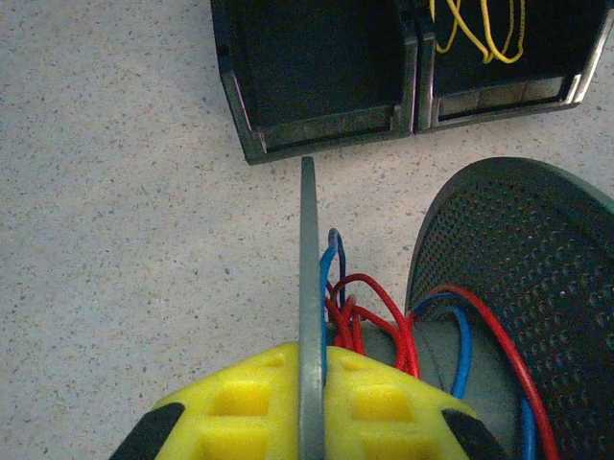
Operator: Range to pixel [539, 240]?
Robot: Depth: 101 millimeters.
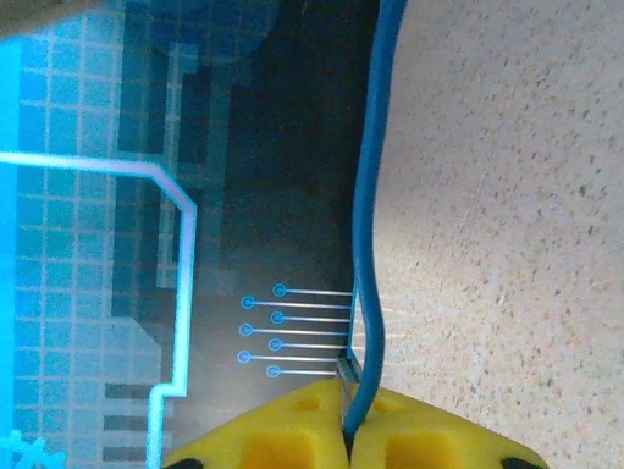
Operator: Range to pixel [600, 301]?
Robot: Depth: 155 millimeters.
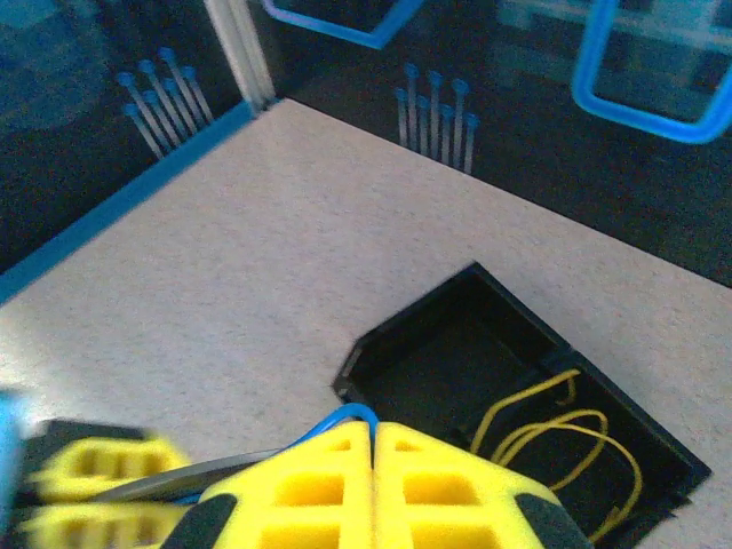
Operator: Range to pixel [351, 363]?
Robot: Depth: 409 millimeters.
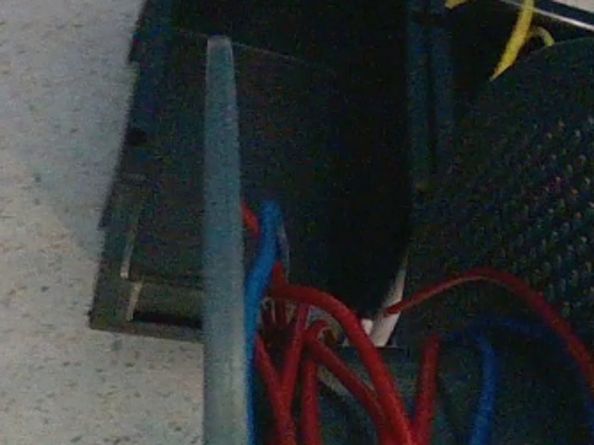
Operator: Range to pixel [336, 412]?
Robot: Depth: 118 millimeters.
